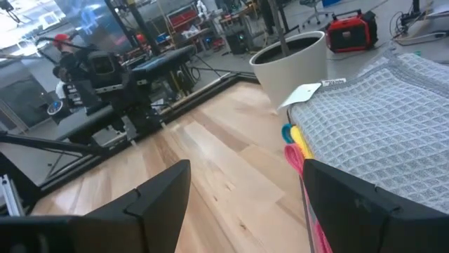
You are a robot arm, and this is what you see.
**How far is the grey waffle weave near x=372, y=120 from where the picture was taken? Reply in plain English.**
Roughly 7.4 in.

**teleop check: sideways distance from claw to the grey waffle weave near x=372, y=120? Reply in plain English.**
About 4.4 in right, I think.

